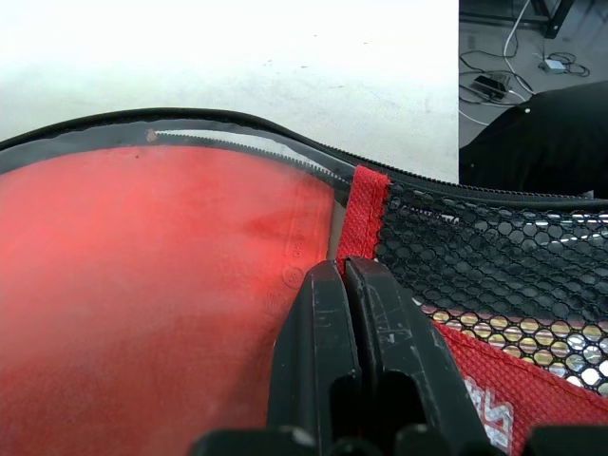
Is the gap between the camera and the spot at pixel [187, 241] smaller than 0.16 m? (Y/N)

Y

Camera-wise, the spot at pixel [350, 47] or the spot at pixel [370, 306], which is closer? Answer in a sentence.

Of the spot at pixel [350, 47] and the spot at pixel [370, 306], the shallower in depth is the spot at pixel [370, 306].

In this picture, how far from the camera is the spot at pixel [204, 58]? Give it in m. Answer in a sentence.

Looking through the camera, the spot at pixel [204, 58] is about 0.208 m away.

Okay, how far behind the spot at pixel [269, 154] does the spot at pixel [337, 104] sit? Give it in m. Answer in a sentence.

The front-to-back separation from the spot at pixel [269, 154] back to the spot at pixel [337, 104] is 0.062 m.

From the spot at pixel [187, 241], how far is the spot at pixel [157, 56]? Give it in m. Reply in plain English.

Straight-line distance, the spot at pixel [187, 241] to the spot at pixel [157, 56]: 0.150 m.

Depth to the spot at pixel [157, 56], please. Give it in m. Answer in a sentence.

Measured from the camera, the spot at pixel [157, 56] is 0.208 m away.

